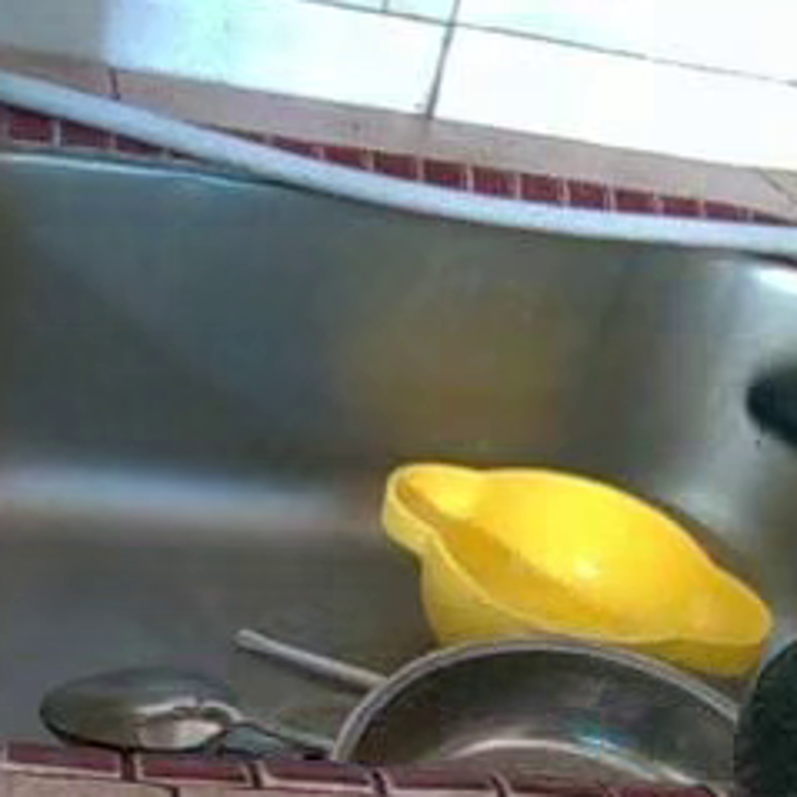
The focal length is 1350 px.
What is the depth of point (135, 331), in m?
0.49
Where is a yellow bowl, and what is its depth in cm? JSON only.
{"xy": [528, 551], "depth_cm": 49.8}
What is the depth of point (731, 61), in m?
0.56
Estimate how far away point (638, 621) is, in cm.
47.2
